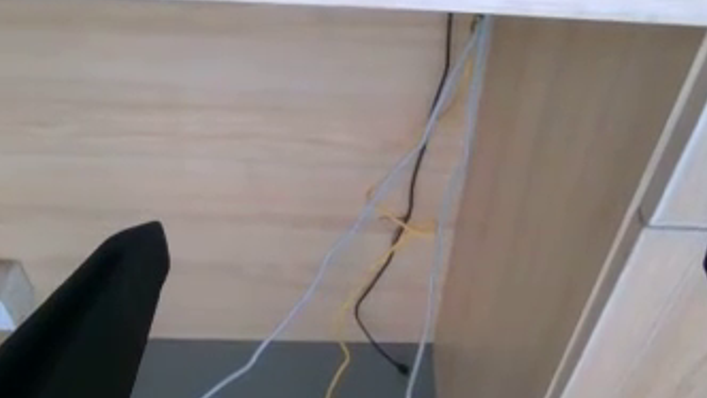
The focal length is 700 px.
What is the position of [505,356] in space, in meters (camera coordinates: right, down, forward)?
(0.161, 0.166, 0.720)

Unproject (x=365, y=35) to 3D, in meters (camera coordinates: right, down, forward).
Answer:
(0.018, -0.202, 0.912)

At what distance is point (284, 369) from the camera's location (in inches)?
50.65

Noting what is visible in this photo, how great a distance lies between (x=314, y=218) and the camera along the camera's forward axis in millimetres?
1121

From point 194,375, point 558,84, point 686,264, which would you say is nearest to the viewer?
point 686,264

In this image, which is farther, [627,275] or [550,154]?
[550,154]

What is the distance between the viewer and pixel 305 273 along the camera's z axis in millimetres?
1207

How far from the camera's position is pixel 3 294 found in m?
1.158

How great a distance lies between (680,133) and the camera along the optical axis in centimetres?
36.5

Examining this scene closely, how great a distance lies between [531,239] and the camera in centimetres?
64.6

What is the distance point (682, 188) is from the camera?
0.377m

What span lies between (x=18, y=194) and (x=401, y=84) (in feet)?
2.010

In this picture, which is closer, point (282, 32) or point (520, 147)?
point (520, 147)

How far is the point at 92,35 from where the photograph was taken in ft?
3.057

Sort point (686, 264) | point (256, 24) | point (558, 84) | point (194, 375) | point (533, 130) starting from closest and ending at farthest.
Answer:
point (686, 264) → point (558, 84) → point (533, 130) → point (256, 24) → point (194, 375)

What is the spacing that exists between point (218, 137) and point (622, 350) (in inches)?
27.10

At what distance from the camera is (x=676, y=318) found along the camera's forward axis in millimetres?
456

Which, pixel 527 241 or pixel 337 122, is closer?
pixel 527 241

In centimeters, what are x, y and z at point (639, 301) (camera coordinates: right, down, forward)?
(18.7, 6.7, 44.5)

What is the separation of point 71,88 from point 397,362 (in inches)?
27.92

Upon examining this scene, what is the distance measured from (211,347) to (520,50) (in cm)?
85.3

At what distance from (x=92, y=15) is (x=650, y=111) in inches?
28.84

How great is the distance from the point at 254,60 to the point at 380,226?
1.092 ft
